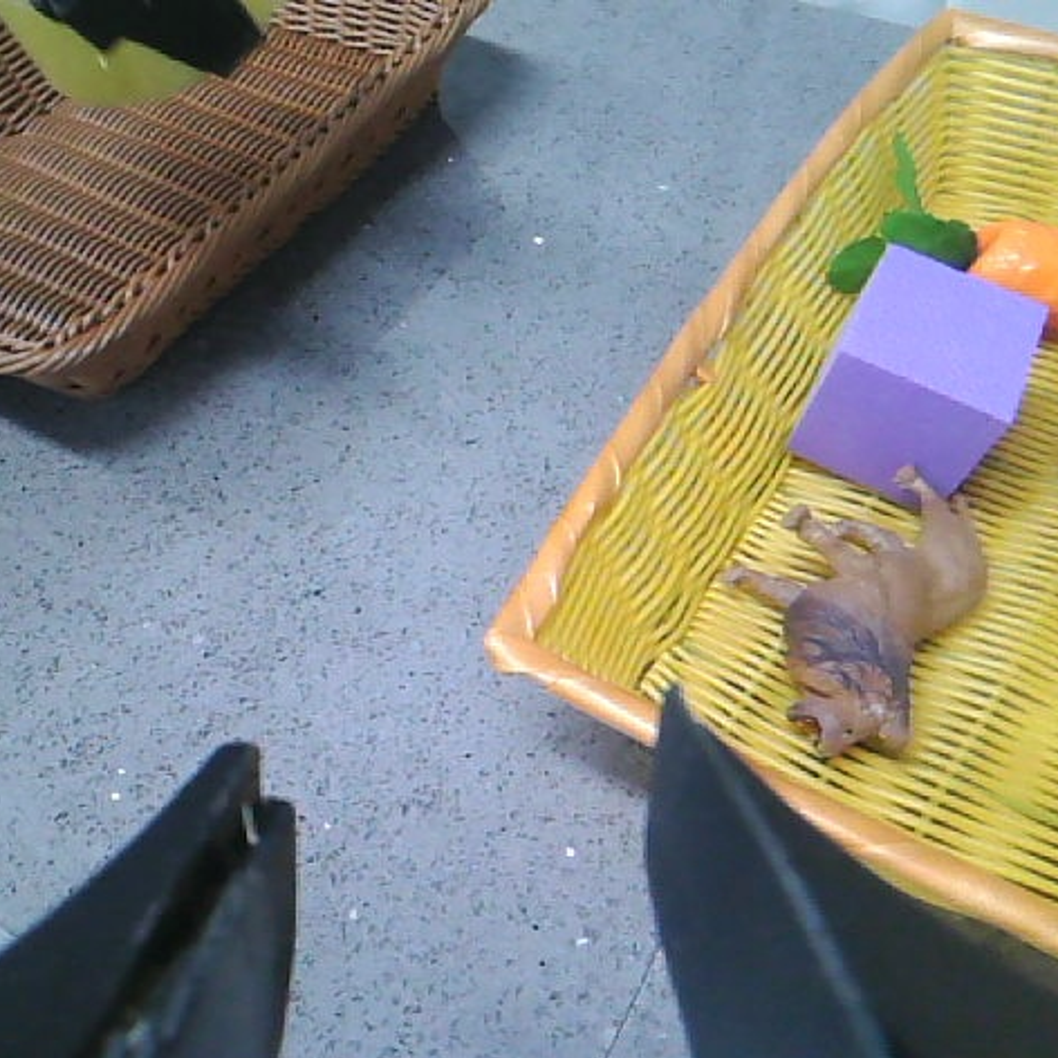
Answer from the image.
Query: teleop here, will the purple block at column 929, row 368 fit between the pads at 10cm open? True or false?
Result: true
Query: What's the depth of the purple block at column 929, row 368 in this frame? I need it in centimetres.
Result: 37.4cm
